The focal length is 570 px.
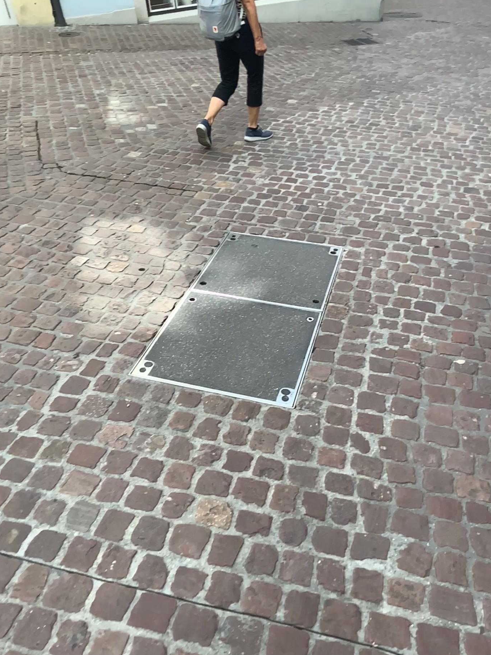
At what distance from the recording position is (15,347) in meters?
2.38

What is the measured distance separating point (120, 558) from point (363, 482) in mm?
761

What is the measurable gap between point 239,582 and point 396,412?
86 centimetres

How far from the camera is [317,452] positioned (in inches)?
75.2

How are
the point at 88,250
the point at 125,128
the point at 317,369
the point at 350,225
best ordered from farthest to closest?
1. the point at 125,128
2. the point at 350,225
3. the point at 88,250
4. the point at 317,369

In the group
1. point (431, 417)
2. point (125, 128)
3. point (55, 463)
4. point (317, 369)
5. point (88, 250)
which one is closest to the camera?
point (55, 463)

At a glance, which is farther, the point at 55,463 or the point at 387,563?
the point at 55,463

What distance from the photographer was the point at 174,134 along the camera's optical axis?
469 centimetres

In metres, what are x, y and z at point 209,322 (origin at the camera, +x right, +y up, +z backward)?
(-0.16, 0.02, -2.53)

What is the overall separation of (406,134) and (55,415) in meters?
3.84

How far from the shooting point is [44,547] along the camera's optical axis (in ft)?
5.31

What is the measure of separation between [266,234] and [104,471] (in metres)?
1.81

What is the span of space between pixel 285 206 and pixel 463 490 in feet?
7.22

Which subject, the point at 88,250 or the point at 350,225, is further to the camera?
the point at 350,225

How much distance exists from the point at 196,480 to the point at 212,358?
0.62 m

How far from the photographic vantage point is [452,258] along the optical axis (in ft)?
9.82

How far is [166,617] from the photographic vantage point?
1456 millimetres

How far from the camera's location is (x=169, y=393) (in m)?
2.16

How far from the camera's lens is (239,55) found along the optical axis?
401 centimetres

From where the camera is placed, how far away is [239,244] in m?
3.14

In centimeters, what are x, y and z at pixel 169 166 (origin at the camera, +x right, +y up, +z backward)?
(-55, 115, -408)

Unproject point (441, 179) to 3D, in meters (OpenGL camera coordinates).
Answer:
(1.34, 1.01, -3.89)

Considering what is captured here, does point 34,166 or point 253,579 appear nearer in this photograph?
point 253,579
